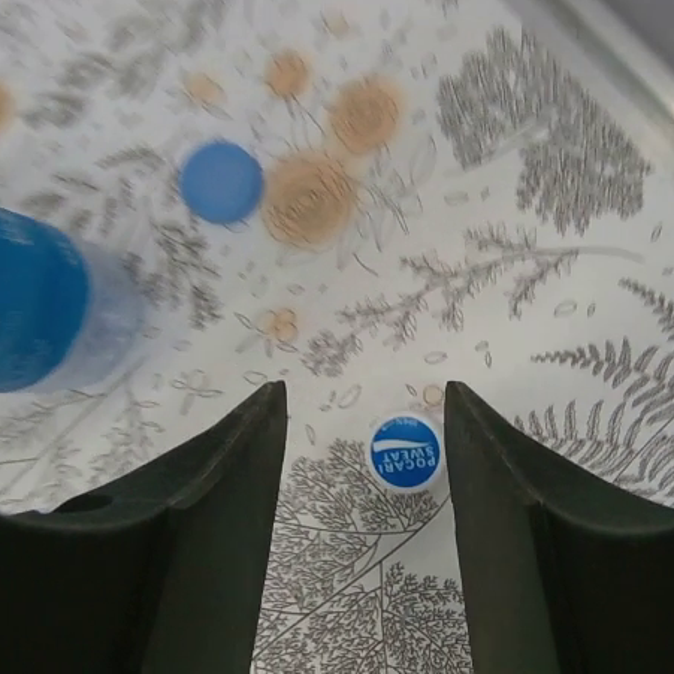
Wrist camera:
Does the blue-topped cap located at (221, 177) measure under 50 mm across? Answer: Yes.
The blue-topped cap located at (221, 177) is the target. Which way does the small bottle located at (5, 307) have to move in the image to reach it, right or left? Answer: right
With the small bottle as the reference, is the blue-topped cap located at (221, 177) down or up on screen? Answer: up
